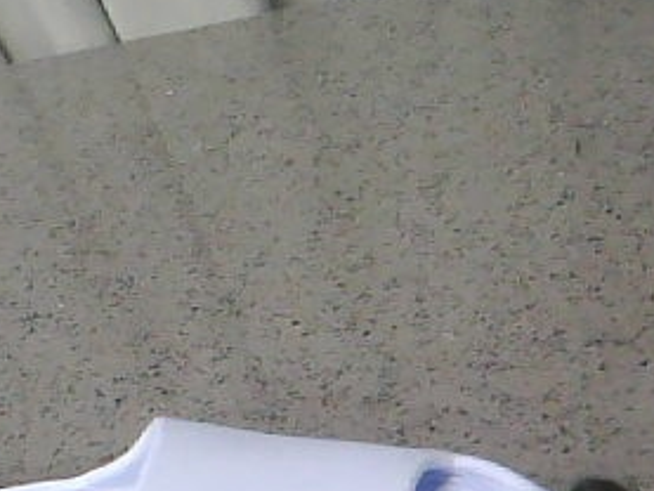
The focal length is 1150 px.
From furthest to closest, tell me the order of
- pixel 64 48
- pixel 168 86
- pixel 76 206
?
pixel 64 48, pixel 168 86, pixel 76 206

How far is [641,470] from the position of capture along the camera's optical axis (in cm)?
34.7

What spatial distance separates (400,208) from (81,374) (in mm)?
148

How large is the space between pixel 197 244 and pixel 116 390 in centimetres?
9.0

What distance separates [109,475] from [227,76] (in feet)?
1.03

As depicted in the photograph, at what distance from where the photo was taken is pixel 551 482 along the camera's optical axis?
35.4 cm

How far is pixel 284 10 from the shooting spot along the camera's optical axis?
2.237 feet

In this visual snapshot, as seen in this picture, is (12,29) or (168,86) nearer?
(168,86)

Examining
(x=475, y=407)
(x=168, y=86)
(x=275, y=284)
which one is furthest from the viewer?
(x=168, y=86)

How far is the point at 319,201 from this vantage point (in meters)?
0.51

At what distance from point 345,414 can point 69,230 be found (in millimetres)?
212

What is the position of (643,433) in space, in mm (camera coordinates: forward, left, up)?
(358, -99, -59)

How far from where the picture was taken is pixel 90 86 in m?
0.68

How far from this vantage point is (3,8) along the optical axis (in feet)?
2.36

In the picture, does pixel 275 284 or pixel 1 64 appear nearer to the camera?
pixel 275 284

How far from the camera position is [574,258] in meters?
0.43

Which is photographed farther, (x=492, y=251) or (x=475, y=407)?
(x=492, y=251)

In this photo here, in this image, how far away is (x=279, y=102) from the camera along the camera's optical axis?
1.956 ft

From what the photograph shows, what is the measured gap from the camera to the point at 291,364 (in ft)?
1.42

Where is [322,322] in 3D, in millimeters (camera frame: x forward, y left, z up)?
(447, 2, -30)

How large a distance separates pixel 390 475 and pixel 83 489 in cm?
11.2

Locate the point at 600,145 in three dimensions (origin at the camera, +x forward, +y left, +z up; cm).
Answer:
(48.4, -11.5, 4.2)

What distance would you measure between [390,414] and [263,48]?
311 millimetres
